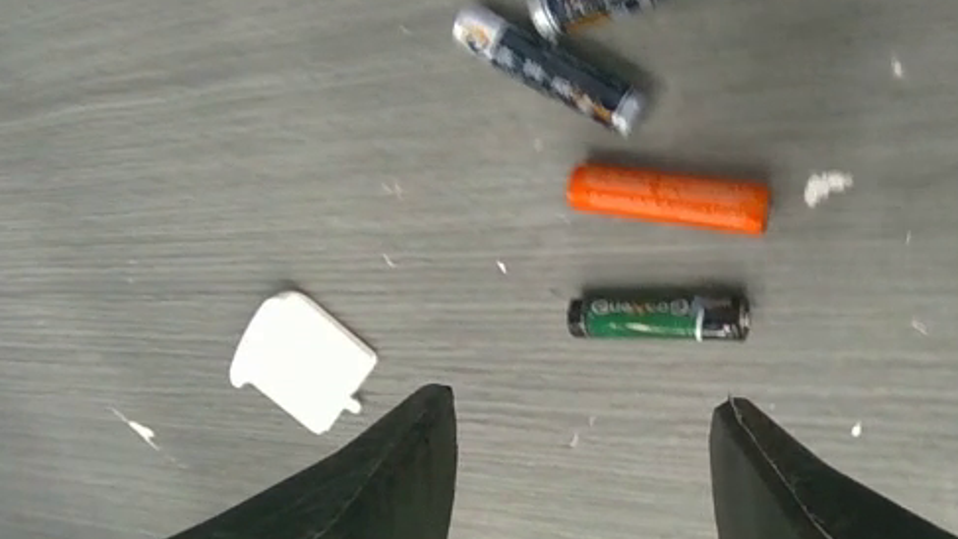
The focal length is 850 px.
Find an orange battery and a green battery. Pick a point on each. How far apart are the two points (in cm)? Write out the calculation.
Orange battery: at (608, 189), depth ~ 18.2 cm
Green battery: at (665, 315), depth ~ 19.6 cm
Difference in the image plane ~ 3.0 cm
Depth difference = 19.6 - 18.2 = 1.4 cm
Straight-line distance = sqrt(difference in the image plane**2 + depth difference**2) = sqrt(3.0**2 + 1.4**2) = 3.3 cm
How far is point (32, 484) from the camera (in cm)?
39.4
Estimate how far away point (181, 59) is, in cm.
21.8
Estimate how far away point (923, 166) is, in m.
0.163
